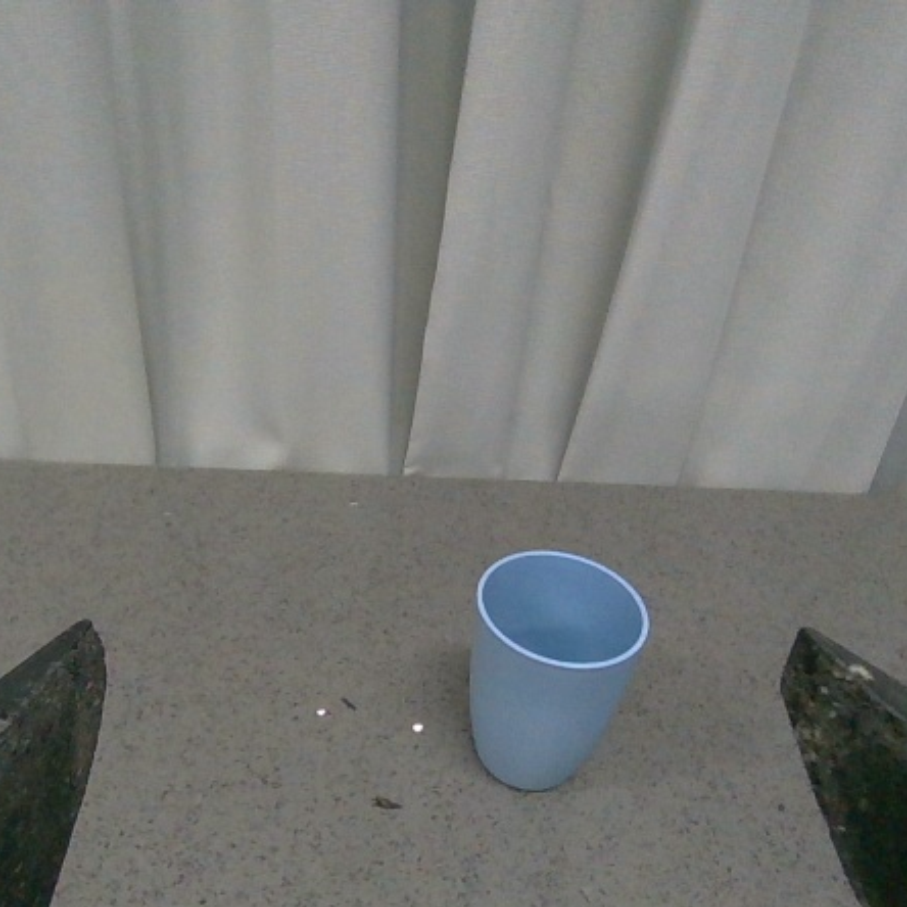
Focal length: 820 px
How long is the blue cup at its longest point? [centimeters]
Answer: 11.7
From this photo, how wide is the blue cup? [centimeters]
Answer: 7.3
